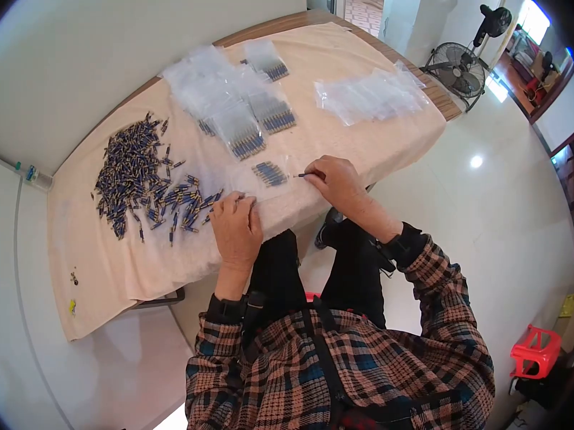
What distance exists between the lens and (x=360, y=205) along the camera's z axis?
1.064ft

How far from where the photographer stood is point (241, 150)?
1.393ft

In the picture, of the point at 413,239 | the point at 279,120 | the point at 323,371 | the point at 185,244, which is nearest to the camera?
the point at 323,371

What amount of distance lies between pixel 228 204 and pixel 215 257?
0.10m

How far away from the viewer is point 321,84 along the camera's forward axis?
43.7cm

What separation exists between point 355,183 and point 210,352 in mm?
369

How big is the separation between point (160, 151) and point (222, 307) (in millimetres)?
390

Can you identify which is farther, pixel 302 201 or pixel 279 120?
pixel 279 120

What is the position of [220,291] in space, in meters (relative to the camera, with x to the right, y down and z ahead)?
(-0.113, 0.131, 0.349)

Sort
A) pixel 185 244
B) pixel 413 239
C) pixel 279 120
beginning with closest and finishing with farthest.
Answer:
pixel 413 239 < pixel 185 244 < pixel 279 120

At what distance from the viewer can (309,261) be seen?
45.19 inches

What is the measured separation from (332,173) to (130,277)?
1.477 ft

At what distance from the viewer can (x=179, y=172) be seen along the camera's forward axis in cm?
43.2

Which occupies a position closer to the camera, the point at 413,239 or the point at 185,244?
the point at 413,239

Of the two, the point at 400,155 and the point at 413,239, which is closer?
the point at 413,239

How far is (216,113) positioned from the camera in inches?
16.05

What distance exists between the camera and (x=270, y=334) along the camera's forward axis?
1.358 feet

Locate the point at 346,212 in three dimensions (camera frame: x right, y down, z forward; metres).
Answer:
(0.092, -0.005, 0.335)

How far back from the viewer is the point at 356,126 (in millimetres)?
416

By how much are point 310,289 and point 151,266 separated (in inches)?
32.59

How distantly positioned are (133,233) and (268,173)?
327 millimetres

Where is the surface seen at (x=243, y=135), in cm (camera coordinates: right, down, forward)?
(-8.8, -16.4, 42.8)

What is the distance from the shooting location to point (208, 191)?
0.41 m
